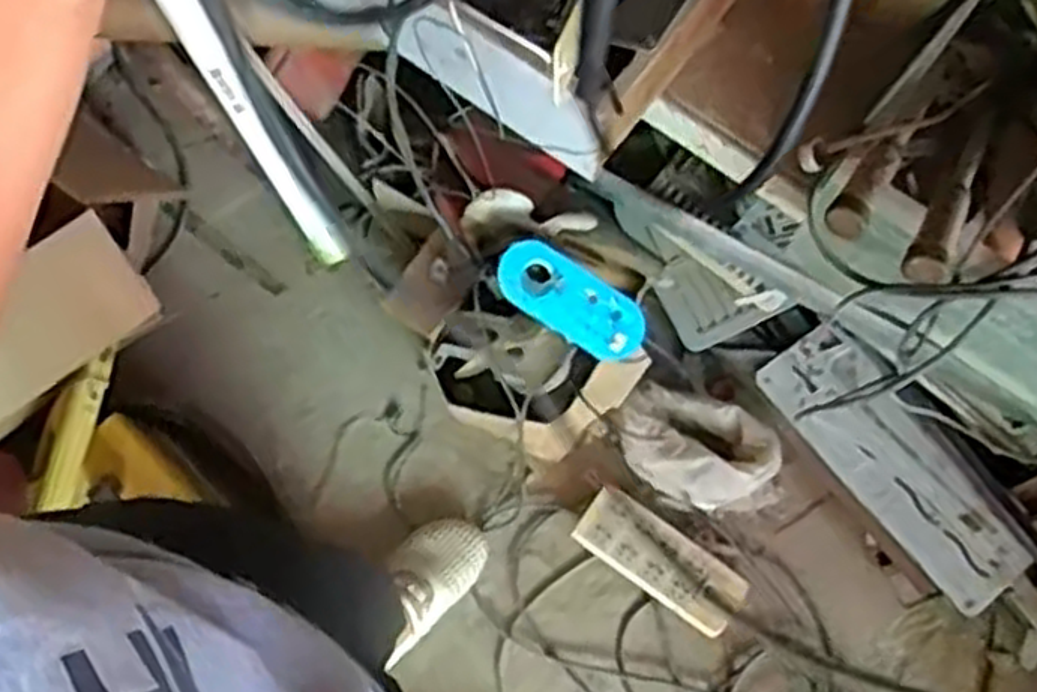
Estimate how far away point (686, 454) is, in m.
1.339
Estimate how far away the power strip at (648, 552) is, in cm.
135.6
